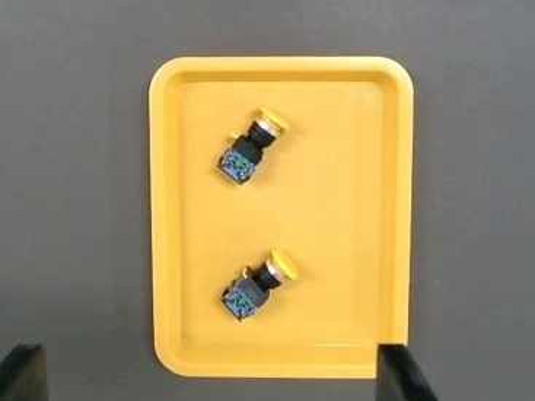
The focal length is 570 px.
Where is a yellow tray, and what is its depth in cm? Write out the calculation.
Position in the image: (325, 199)
Edges: (280, 57), (280, 376)
Apparent span = 376 - 57 = 319 px
Actual span: about 33.4 cm
Depth = focal length * actual span / apparent span = 570 * 33.4 / 319 = 59.7 cm
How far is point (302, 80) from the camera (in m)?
0.590
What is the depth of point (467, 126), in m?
0.589
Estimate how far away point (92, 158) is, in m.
0.610
